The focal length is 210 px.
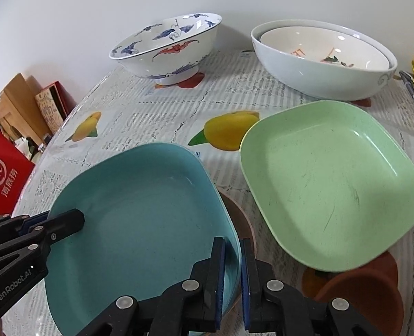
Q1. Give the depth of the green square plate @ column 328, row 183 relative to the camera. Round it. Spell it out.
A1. Six inches.

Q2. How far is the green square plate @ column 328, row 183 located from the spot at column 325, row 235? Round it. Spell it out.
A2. Two inches.

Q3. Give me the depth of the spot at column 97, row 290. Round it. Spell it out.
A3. Five inches.

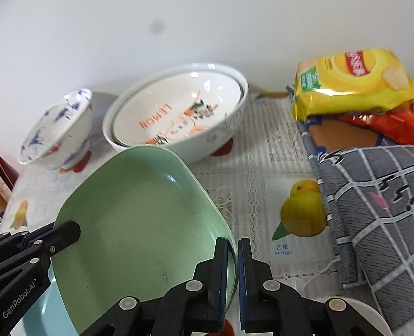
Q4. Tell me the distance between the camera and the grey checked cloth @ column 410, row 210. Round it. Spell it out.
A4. Five inches.

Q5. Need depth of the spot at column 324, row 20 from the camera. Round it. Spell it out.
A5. Ten inches.

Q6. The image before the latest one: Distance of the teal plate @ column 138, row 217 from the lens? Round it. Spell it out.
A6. Six inches.

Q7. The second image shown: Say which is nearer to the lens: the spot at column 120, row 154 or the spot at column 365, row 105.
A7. The spot at column 120, row 154.

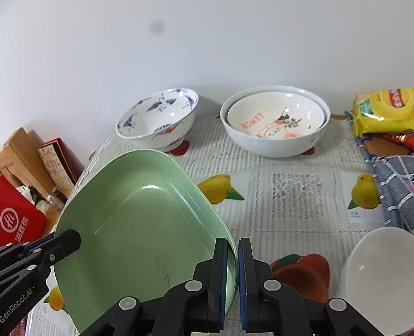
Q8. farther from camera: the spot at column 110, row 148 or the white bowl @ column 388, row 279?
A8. The spot at column 110, row 148.

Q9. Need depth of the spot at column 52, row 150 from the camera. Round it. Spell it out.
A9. Twenty-five inches.

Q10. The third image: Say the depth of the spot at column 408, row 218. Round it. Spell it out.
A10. Seven inches.

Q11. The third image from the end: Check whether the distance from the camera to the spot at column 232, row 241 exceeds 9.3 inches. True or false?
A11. False.

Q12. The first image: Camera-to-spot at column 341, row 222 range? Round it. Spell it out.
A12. Five inches.

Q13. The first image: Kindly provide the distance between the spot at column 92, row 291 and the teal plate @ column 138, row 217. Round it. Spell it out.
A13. Three inches.

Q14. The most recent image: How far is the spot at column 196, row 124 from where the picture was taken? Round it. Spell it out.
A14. Nineteen inches.

